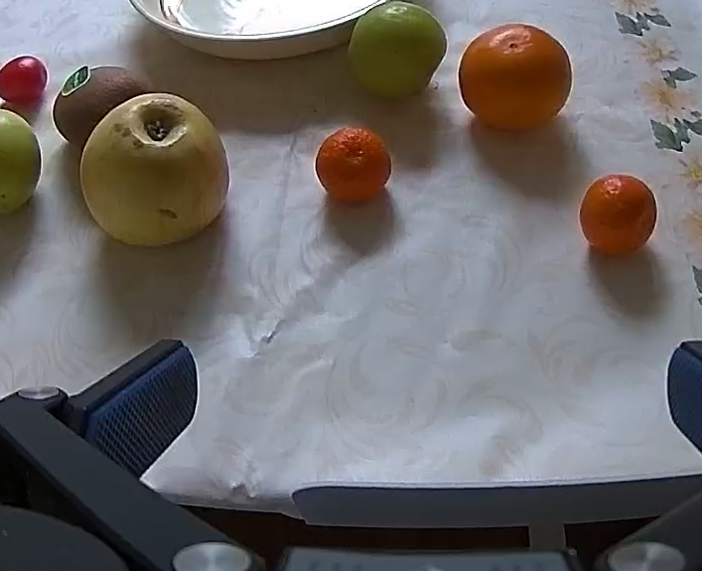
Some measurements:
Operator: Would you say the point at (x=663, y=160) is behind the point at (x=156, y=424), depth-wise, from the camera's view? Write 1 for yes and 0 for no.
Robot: 1
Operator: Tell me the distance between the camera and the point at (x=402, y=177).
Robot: 36.4 centimeters.
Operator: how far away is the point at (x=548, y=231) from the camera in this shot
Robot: 34.1 centimeters.
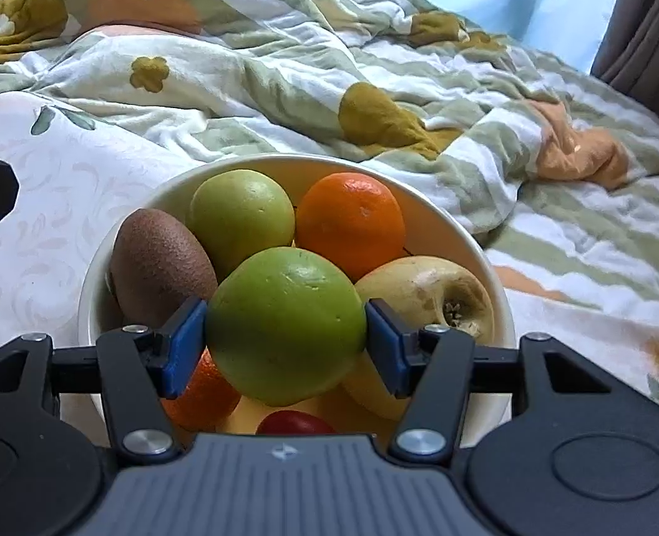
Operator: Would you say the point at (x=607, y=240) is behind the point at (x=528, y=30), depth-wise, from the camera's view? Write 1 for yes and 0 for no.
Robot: 0
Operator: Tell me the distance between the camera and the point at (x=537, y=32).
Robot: 115.2 centimeters.
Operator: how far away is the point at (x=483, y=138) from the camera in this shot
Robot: 59.6 centimeters.
